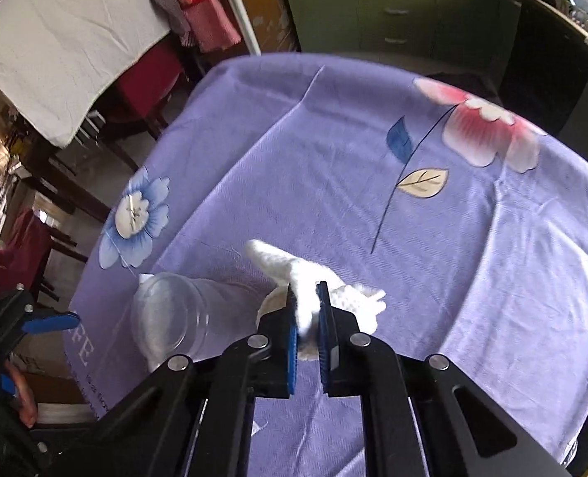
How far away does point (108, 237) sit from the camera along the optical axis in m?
0.272

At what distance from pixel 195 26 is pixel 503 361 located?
1.352m

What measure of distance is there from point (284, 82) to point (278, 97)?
24mm

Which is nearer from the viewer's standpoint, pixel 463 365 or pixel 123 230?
pixel 463 365

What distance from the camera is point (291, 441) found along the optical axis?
14.9 centimetres

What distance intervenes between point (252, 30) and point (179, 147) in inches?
39.86

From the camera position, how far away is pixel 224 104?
0.993 feet

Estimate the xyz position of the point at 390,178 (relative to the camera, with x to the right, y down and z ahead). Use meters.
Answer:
(0.086, -0.053, 0.212)

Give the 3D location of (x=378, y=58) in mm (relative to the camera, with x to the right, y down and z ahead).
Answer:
(548, -1187, 1301)

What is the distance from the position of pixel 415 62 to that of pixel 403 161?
1.632 meters

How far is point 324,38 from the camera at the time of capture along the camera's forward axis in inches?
50.26

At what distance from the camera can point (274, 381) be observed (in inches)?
2.69

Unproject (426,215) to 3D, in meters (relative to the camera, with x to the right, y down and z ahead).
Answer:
(0.110, -0.018, 0.192)

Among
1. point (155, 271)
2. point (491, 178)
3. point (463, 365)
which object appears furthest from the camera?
point (155, 271)

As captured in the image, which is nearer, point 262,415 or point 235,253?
point 262,415

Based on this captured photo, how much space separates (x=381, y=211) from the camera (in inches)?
7.98

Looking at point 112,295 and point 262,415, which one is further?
point 112,295

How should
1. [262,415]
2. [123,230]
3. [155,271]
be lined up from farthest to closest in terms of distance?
1. [123,230]
2. [155,271]
3. [262,415]

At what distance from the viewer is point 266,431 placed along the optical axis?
0.514 feet

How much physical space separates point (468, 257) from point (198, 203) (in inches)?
10.18

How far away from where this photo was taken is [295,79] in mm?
273

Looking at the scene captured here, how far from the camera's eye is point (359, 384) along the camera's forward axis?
6.8cm

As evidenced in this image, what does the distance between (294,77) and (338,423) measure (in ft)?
1.185
